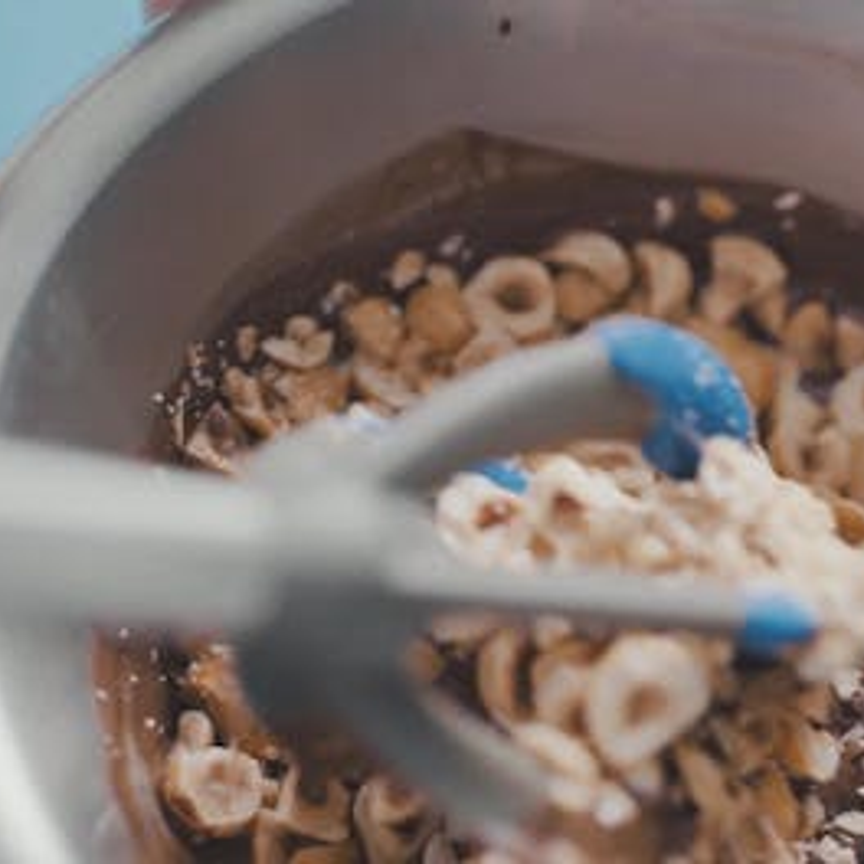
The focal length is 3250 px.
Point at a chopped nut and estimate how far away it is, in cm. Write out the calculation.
Location: (643, 698)
Endpoints: (600, 754), (682, 646)
Span in pixels = √((682 - 600)² + (754 - 646)²) = 136 px
Actual span ≈ 1.4 cm
Distance from the camera = focal length · actual span / span in pixels = 3250 · 1.4 / 136 = 33.5 cm
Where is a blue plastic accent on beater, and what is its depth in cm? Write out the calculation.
Location: (679, 391)
Endpoints: (623, 319), (711, 436)
Span in pixels = √((711 - 623)² + (436 - 319)²) = 146 px
Actual span ≈ 1.6 cm
Distance from the camera = focal length · actual span / span in pixels = 3250 · 1.6 / 146 = 35.6 cm
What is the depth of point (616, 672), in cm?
33.5
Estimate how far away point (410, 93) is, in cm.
39.8
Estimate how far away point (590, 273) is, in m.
0.42
